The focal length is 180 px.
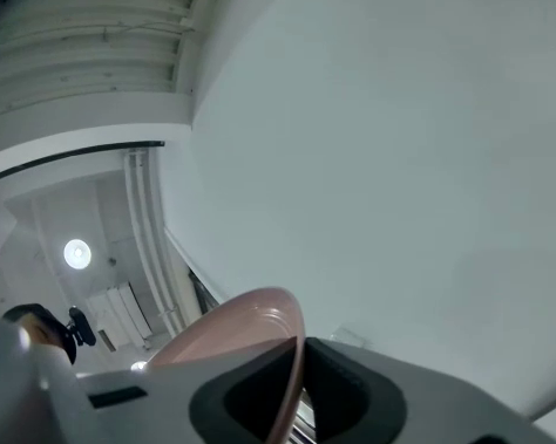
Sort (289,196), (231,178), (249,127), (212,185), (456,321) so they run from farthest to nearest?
(212,185) > (231,178) > (249,127) > (289,196) > (456,321)

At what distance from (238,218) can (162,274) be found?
11.504 ft

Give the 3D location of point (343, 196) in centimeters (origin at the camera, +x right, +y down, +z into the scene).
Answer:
(14.2, -6.0, 37.8)

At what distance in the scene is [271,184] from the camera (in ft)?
1.850

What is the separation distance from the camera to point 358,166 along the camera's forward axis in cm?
34.2

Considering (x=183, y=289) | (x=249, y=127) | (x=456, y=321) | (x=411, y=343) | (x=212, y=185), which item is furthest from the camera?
(x=183, y=289)

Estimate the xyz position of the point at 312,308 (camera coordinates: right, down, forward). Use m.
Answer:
(0.103, 0.268, 0.498)

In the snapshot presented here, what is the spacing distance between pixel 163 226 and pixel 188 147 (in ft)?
7.789

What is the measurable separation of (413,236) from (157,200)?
348.5cm

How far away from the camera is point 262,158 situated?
581mm

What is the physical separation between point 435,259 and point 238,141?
2.366 feet

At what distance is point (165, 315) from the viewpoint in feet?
10.958

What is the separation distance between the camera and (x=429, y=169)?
0.235m

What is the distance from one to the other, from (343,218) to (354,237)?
0.051m

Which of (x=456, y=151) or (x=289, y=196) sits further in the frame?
(x=289, y=196)

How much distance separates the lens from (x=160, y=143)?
1.971 metres

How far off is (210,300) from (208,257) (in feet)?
6.076

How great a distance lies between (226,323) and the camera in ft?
0.554

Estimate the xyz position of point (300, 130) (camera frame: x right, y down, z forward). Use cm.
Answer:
(5.3, -24.0, 44.7)

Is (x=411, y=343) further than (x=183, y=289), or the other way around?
(x=183, y=289)

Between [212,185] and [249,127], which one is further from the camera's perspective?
[212,185]

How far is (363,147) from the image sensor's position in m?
0.328

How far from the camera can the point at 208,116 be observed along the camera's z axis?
2.875 ft
